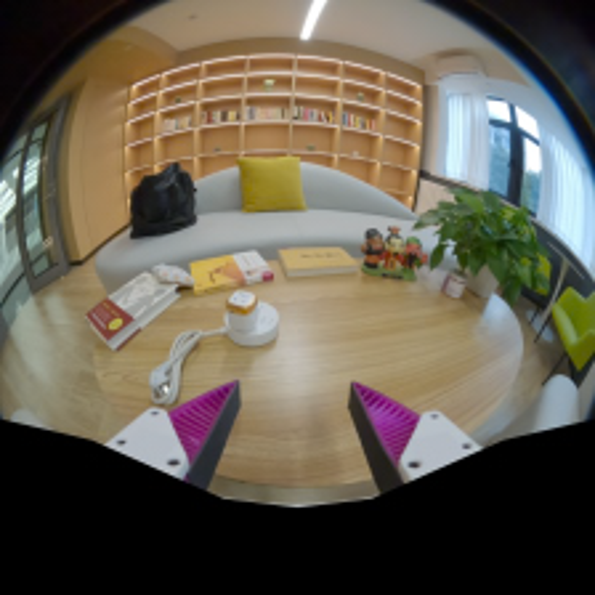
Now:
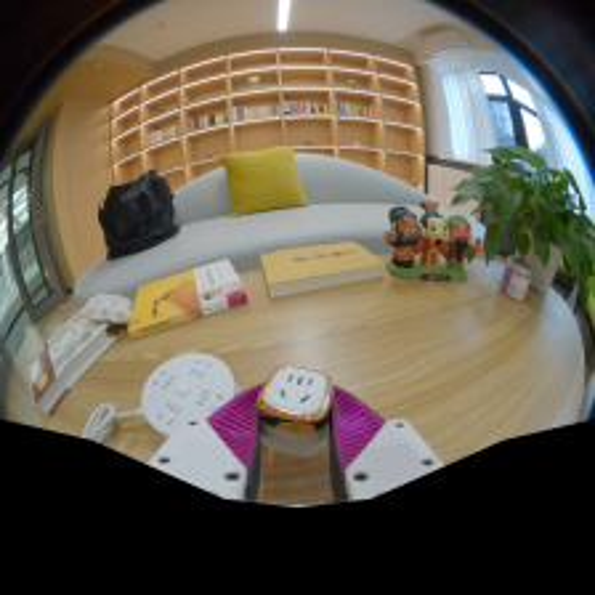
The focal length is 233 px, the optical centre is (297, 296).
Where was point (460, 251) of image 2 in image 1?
[411, 261]
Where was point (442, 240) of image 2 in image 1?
[398, 253]
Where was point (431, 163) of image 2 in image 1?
[423, 178]
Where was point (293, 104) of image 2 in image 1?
[302, 110]
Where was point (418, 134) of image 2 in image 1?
[415, 150]
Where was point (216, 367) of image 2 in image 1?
[267, 307]
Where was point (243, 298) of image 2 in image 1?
[271, 276]
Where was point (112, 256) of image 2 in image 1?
[136, 235]
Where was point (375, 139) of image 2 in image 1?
[374, 151]
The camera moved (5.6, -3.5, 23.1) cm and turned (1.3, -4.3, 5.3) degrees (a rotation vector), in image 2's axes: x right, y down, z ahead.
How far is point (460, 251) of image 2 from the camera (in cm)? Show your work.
Match in image 1: (411, 261)
Lens distortion: too large to triangulate
Depth by eye: about 34.9 cm
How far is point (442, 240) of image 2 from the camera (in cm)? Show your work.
Match in image 1: (398, 253)
Lens distortion: too large to triangulate
Depth by eye: about 35.3 cm
